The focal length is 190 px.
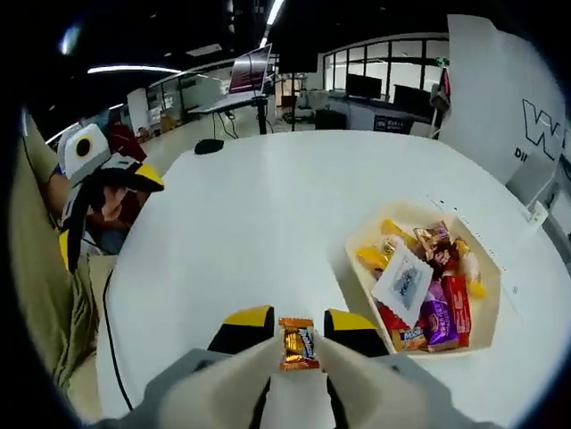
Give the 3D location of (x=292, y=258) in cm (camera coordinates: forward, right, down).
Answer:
(19.0, -0.4, 3.5)

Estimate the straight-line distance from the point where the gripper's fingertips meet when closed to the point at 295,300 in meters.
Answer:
0.03

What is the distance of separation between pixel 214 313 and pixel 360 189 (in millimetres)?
279

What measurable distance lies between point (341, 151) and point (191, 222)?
369 mm

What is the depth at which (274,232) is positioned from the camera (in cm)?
21.3

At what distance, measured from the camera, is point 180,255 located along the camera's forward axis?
0.17 metres

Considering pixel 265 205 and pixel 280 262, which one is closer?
pixel 280 262

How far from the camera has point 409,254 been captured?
0.17m

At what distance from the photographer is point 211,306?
0.14m

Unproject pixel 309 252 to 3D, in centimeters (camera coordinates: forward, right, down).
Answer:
(19.8, 1.4, 3.0)

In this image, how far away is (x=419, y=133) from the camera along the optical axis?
63.39 inches

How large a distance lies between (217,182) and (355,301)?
0.837ft

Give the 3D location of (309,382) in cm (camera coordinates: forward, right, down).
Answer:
(10.5, 1.0, 12.0)

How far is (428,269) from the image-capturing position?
0.519 ft

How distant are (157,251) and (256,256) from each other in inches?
4.68

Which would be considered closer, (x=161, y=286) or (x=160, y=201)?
(x=161, y=286)

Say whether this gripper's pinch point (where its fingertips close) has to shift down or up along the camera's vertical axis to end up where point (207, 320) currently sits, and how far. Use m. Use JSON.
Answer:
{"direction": "down", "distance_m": 0.026}

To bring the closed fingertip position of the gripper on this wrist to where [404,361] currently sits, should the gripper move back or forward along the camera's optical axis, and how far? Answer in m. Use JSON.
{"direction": "back", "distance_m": 0.080}

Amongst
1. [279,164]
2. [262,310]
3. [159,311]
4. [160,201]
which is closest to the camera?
[262,310]

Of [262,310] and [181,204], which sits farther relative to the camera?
[181,204]

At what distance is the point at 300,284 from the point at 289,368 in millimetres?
86

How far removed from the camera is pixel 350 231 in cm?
22.7

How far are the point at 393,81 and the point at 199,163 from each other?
5289 mm

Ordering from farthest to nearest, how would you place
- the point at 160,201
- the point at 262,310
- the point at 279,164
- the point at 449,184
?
the point at 449,184, the point at 279,164, the point at 160,201, the point at 262,310

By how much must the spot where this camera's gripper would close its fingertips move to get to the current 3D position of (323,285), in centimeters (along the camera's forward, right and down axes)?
(4.3, 1.5, 0.3)

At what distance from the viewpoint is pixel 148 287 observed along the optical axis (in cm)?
13.9

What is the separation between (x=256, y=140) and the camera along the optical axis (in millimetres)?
425
